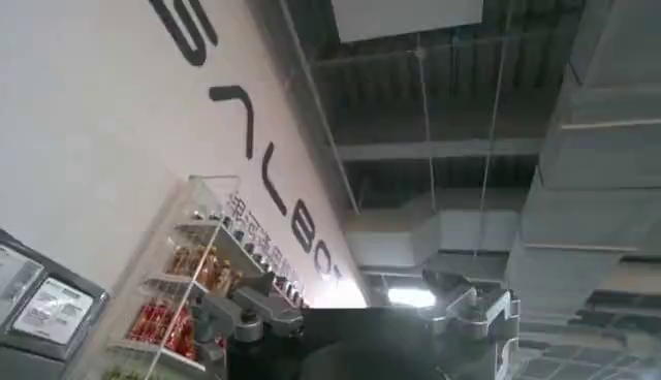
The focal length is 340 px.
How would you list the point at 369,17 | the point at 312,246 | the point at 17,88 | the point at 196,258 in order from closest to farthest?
1. the point at 17,88
2. the point at 196,258
3. the point at 369,17
4. the point at 312,246

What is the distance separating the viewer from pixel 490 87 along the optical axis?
2.978 metres

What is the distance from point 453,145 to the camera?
2903 mm

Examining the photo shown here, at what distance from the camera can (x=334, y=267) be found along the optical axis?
383.9cm

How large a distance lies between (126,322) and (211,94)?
4.335 feet

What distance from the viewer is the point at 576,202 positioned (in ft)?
7.840

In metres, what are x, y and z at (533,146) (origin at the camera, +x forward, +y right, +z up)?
(2.668, 1.604, 0.392)

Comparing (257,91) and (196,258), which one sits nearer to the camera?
(196,258)

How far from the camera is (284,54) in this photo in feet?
9.162

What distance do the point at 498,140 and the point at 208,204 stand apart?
7.481 feet

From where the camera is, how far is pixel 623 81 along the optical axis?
1.694m

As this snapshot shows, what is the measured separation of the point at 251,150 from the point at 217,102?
1.430 ft

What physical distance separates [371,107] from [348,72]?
0.430m

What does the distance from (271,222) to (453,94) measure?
2.066m

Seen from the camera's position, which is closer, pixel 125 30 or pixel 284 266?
pixel 125 30

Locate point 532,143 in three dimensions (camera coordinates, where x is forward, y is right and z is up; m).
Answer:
(2.657, 1.589, 0.414)

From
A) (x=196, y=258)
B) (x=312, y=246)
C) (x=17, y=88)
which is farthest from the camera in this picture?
(x=312, y=246)

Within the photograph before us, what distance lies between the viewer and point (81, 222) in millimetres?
1376

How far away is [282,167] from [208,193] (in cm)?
96.8

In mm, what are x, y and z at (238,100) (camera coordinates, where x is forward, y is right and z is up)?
(2271, -640, 638)

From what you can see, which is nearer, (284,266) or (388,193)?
(284,266)

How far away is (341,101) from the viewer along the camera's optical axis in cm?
363.6

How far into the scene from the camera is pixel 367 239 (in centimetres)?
392.5
